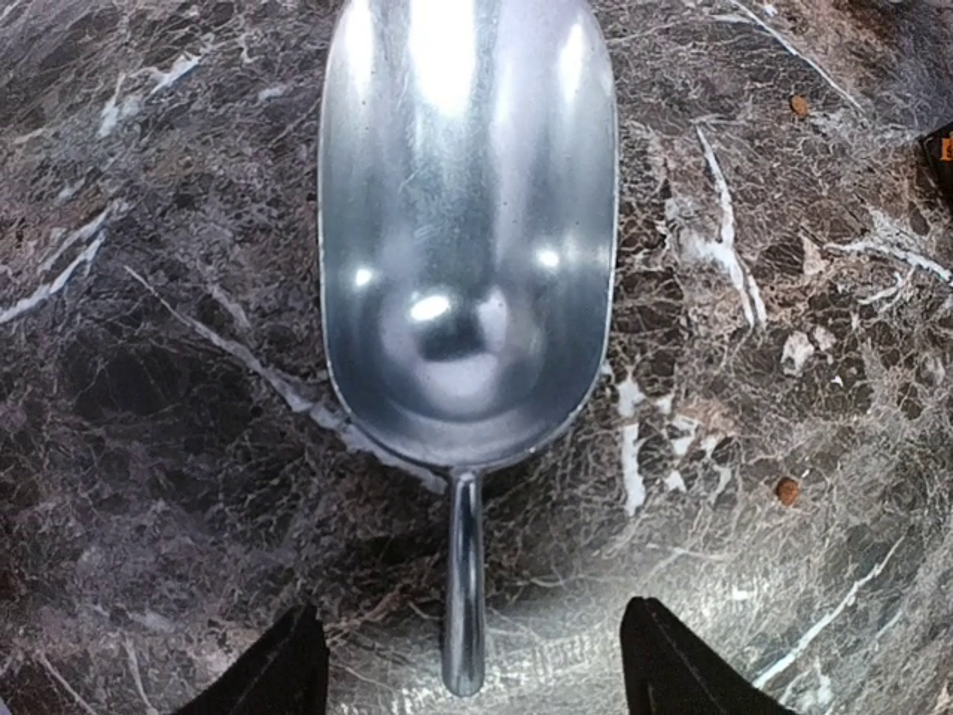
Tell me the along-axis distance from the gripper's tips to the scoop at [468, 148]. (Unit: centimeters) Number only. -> 4.5
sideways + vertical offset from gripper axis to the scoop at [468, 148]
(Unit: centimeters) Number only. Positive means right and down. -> [-0.2, -8.6]
